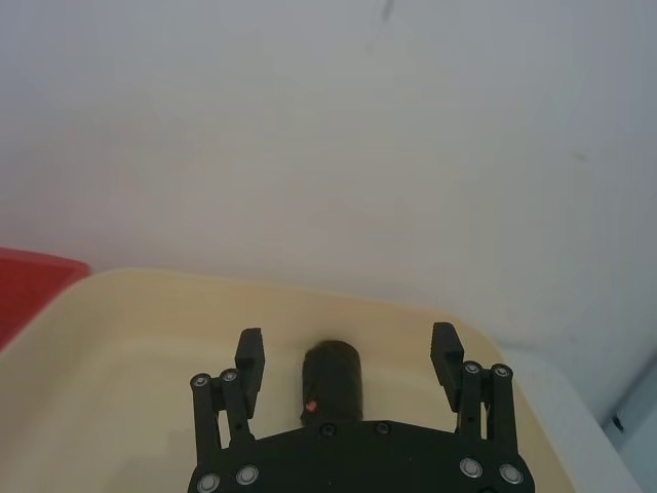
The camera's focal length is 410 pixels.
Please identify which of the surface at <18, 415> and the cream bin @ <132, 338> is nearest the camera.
surface at <18, 415>

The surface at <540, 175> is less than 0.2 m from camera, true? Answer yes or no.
no

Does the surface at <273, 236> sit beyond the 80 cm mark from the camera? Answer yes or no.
no

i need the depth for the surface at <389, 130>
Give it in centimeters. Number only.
33.3

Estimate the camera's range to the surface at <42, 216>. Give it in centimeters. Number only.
37.2

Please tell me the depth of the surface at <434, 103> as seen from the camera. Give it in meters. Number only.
0.317

